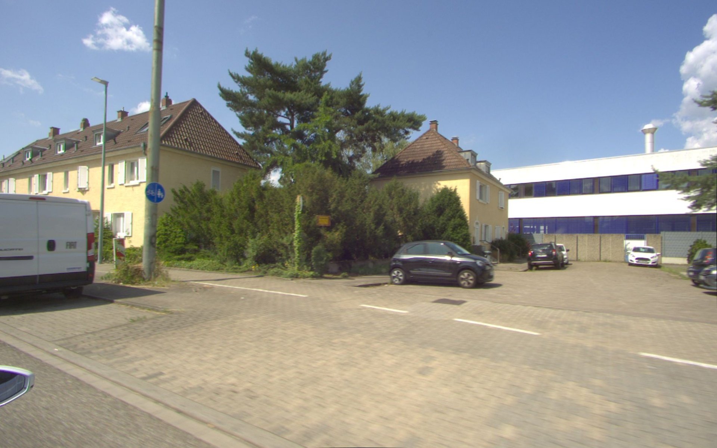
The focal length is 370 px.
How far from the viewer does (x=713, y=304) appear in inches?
368

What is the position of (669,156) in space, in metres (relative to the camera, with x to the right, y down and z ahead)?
(29.09, -6.69, 34.31)

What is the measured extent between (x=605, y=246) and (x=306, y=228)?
30254 mm

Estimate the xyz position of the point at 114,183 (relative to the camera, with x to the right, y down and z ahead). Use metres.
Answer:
(-14.92, -2.78, 22.34)

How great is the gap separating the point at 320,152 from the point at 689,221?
34818mm

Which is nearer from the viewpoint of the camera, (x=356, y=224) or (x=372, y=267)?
(x=356, y=224)

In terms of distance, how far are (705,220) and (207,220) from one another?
41068mm

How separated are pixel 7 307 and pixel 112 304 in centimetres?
186

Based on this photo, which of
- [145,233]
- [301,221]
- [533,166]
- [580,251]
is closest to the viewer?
[301,221]

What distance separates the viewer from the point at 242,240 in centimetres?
1559

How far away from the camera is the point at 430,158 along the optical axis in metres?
27.7

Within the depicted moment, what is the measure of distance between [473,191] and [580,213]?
20.2 meters

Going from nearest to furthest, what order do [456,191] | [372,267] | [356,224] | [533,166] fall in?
[356,224] < [372,267] < [456,191] < [533,166]

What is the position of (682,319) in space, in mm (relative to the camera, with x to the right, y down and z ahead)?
(5960, 1566, 6746)

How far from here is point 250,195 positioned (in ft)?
54.9

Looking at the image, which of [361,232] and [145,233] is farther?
[145,233]

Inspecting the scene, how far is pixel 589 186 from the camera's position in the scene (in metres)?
41.9

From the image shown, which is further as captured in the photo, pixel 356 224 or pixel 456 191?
pixel 456 191

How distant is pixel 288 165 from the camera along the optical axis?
2085 cm

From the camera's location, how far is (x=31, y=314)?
21.7 feet

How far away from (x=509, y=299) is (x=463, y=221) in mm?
13937

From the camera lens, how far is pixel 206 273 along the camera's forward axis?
507 inches

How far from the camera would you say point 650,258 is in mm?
25691
